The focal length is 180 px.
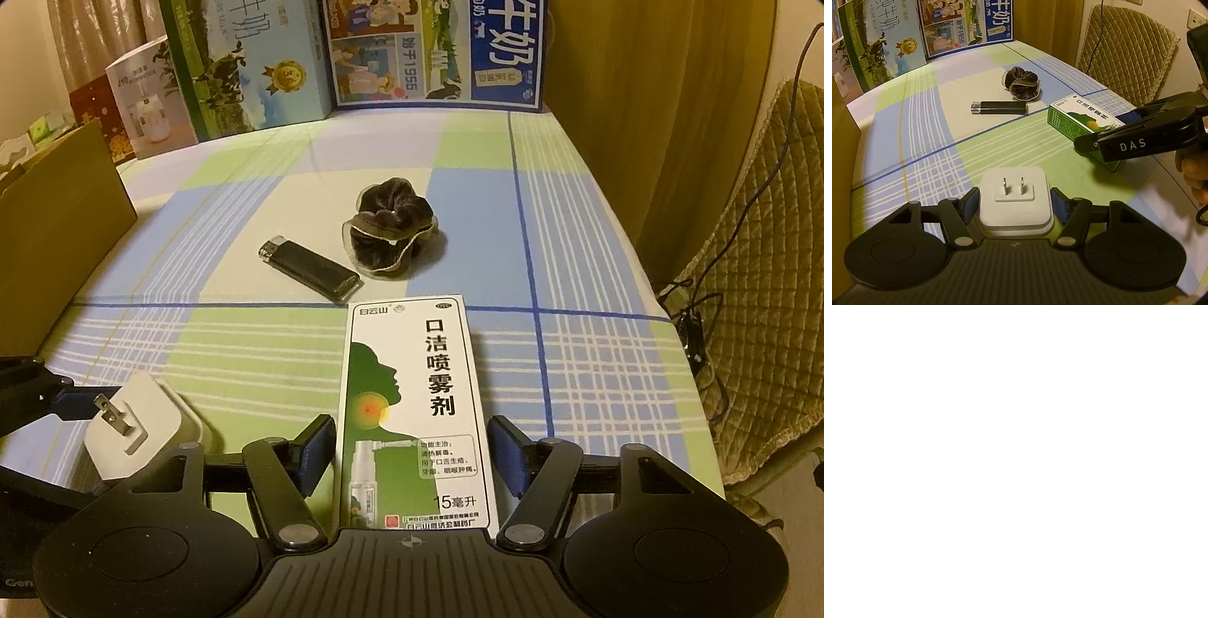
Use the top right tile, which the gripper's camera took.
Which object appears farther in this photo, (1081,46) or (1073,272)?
(1081,46)

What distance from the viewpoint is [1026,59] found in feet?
1.28

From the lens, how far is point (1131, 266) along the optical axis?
39mm

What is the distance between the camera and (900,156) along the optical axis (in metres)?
0.20

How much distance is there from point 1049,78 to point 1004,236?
29.8 cm

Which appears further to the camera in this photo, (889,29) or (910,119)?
(889,29)

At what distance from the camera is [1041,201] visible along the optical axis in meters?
0.13

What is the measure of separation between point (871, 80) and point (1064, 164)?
0.50 metres

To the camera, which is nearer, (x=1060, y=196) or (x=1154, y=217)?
(x=1060, y=196)

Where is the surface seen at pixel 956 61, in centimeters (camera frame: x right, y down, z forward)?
(-15.1, -22.3, 39.3)

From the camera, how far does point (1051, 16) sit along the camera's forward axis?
59.5 centimetres

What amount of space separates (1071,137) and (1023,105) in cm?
8.3

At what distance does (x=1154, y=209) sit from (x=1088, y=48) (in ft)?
2.55

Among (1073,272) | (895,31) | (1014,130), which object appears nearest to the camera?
(1073,272)

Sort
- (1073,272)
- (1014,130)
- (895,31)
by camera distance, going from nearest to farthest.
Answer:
(1073,272), (1014,130), (895,31)

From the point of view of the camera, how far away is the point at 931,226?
139 millimetres

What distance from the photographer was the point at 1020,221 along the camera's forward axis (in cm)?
11.8

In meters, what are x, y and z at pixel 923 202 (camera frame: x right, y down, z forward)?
(-0.096, 0.056, 0.159)

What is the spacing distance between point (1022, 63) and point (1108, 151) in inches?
12.60

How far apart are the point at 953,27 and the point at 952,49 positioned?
6.9 centimetres

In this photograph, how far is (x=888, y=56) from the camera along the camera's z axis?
313 mm

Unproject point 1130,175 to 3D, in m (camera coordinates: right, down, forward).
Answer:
(0.140, 0.033, 0.178)

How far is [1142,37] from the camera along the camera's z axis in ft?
1.44
